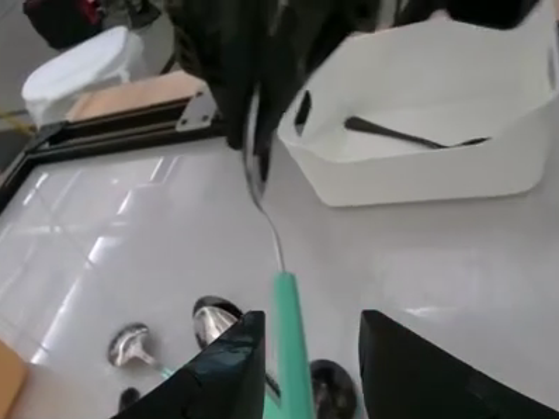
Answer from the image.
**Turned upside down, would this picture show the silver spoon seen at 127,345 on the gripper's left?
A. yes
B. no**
B

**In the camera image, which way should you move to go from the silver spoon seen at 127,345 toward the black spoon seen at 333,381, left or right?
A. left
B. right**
B

